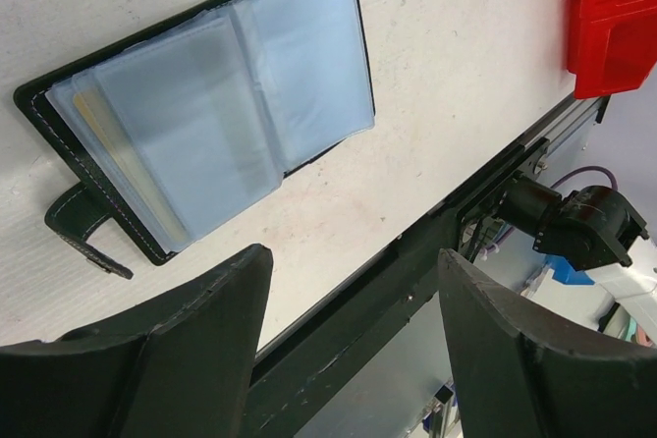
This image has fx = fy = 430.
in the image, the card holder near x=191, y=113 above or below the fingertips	above
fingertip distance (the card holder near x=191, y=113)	3.8 inches
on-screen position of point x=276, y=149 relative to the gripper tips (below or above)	above
